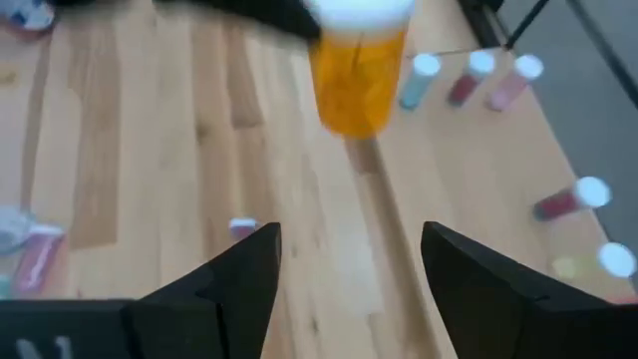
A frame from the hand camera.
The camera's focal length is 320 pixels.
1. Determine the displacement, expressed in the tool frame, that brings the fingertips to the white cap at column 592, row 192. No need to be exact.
Right 9 in, down 2 in, forward 6 in.
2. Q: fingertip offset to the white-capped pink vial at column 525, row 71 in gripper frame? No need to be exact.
Right 7 in, up 2 in, forward 9 in.
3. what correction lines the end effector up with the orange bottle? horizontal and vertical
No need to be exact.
Right 0 in, up 2 in.
